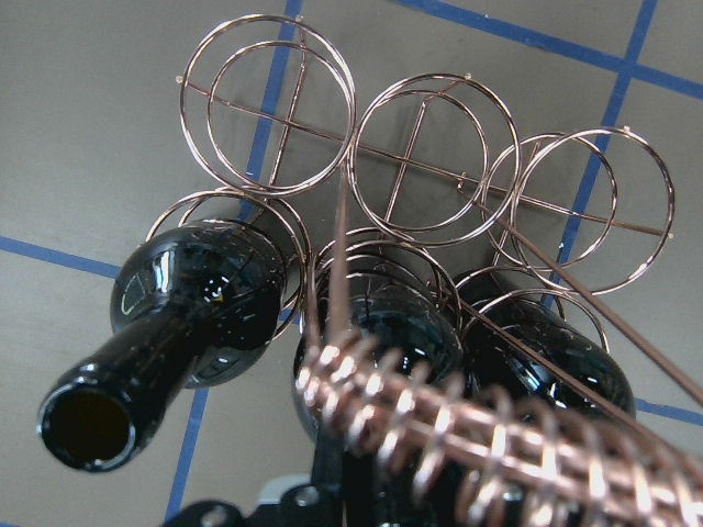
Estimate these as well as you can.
### Less than 2 inches between the lens and the wine basket handle at pixel column 471, row 438?
No

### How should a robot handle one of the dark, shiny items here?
Grip gently but firmly; avoid knocking it

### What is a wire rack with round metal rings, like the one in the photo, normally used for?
Holding bottles

### What's the distance to the surface at column 654, row 41 from the camera position?
13.9 inches

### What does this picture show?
A copper-coloured wire rack with a coiled handle holds dark glass bottles on a grey surface marked with blue lines.

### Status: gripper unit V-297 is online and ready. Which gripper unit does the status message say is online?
The gripper unit online is V-297.

### Which has the lower depth value, the surface at column 579, row 339 or the surface at column 141, row 102?
The surface at column 579, row 339

